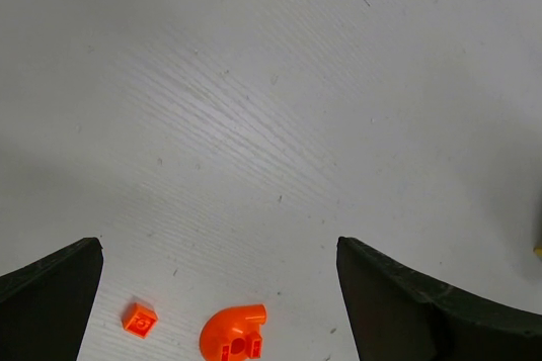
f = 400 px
<question>Using pixel coordinates with the origin at the top-left corner, does the small orange square @ (139, 320) have a larger x value than the curved orange lego @ (231, 334)?
A) no
B) yes</question>
<answer>A</answer>
<question>If someone accidentally deleted half the image and the small orange square @ (139, 320) survived, which half went, right or left?
A) right
B) left</question>
<answer>A</answer>
